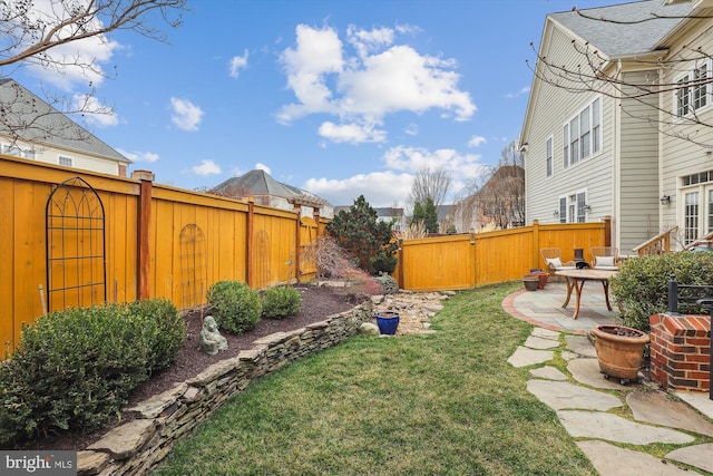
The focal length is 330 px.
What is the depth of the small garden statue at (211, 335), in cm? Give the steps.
Edges: (211, 315), (211, 355)
True span ≈ 38.0 cm
Span in pixels = 355 - 315 = 40 px
Distance = focal length * true span / span in pixels = 330 * 38.0 / 40 = 313.5 cm
